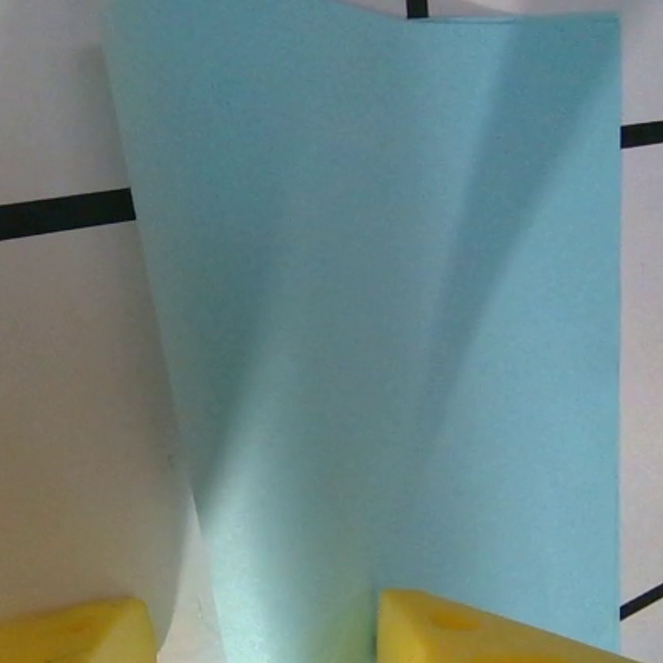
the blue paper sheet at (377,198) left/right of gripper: Right.
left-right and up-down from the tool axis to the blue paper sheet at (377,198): Right by 1.8 cm, then up by 5.6 cm.
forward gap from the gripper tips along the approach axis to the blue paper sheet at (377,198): 2.7 cm.
